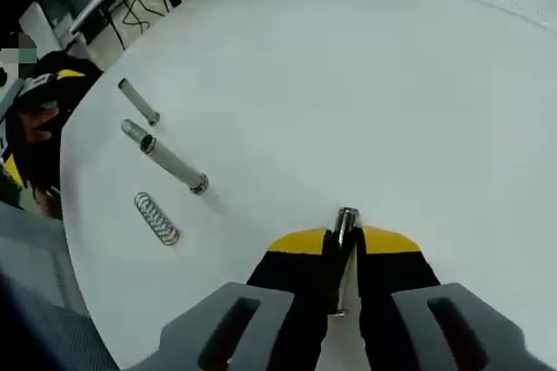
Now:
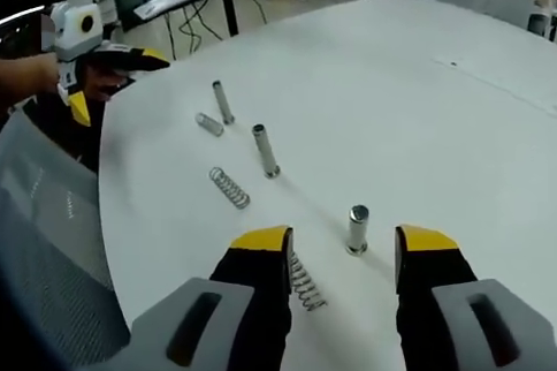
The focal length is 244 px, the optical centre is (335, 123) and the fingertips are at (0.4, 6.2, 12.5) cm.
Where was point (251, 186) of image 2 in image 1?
[179, 210]
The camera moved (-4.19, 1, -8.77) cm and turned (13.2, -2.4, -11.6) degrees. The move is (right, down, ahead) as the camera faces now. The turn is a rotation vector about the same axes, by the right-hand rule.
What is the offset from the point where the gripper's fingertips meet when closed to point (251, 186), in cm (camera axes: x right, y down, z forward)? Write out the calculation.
Match in image 1: (179, 210)
Lens distortion: too large to triangulate
Estimated depth ≈ 22.1 cm
Right of the camera ≈ -8.1 cm
Down from the camera ≈ 6.0 cm
Offset = (right, down, depth) - fingertips = (-8.1, 6.0, 22.1) - (0.4, 6.2, 12.5) = (-8.5, -0.2, 9.6) cm
If I closed now, would that point be between the fingertips? no
